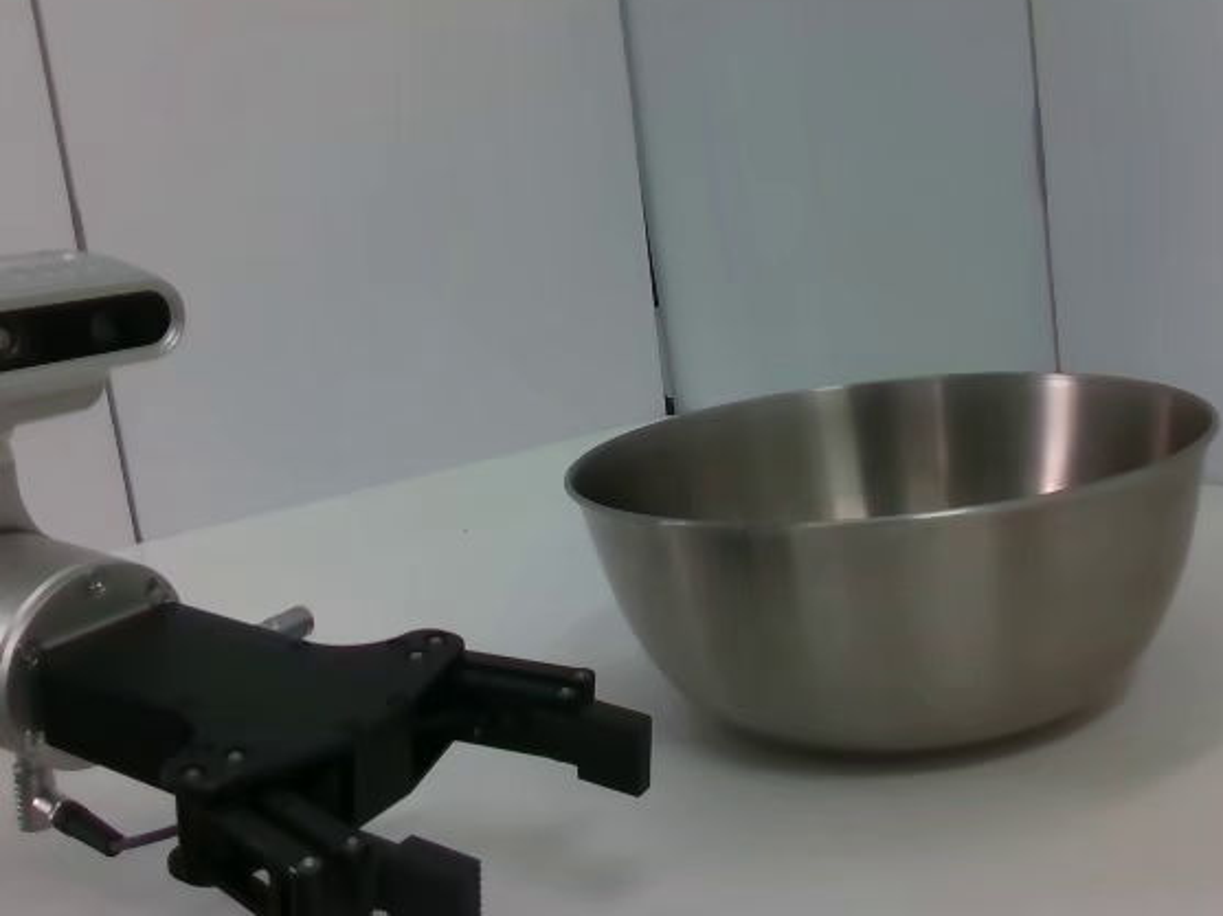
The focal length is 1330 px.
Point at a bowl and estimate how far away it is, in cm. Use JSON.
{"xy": [925, 563], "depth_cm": 37.1}
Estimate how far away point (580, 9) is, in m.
0.973
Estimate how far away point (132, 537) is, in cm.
84.5
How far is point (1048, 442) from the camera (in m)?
0.504
